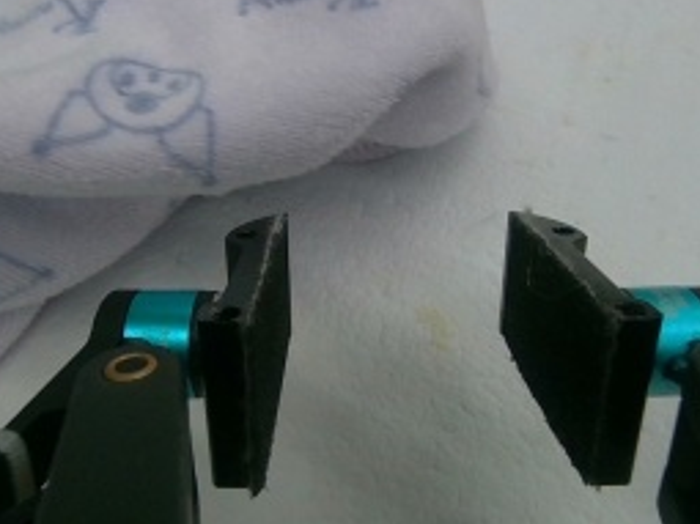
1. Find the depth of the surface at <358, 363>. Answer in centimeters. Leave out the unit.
13.2
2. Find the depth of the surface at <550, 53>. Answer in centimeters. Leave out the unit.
18.2
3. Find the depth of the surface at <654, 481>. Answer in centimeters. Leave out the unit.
11.4
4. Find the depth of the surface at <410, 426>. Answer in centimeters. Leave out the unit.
12.4
